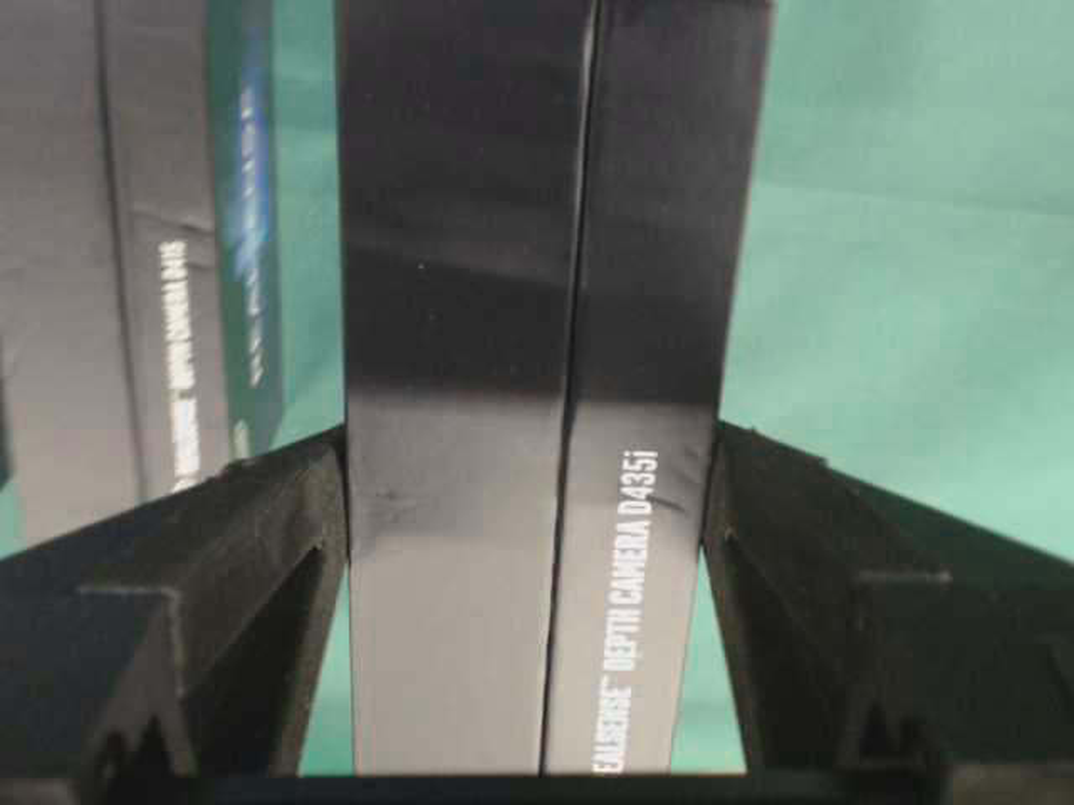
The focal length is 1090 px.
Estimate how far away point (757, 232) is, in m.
0.353
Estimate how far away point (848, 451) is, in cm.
38.3
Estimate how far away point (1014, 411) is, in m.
0.380
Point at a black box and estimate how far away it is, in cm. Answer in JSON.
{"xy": [680, 62], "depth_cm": 12.6}
